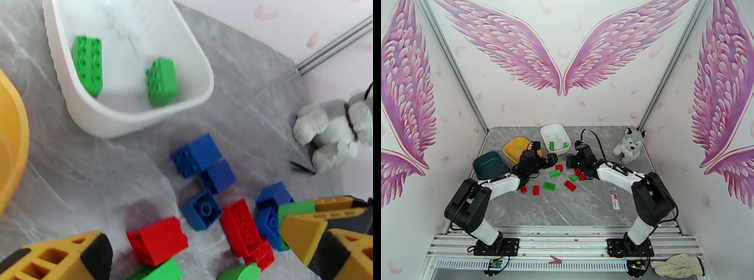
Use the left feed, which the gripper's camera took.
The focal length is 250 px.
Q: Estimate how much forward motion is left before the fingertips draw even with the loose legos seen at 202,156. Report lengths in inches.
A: I'd say 6.0in.
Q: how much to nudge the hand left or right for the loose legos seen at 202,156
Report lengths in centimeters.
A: Around 1.6cm to the left.
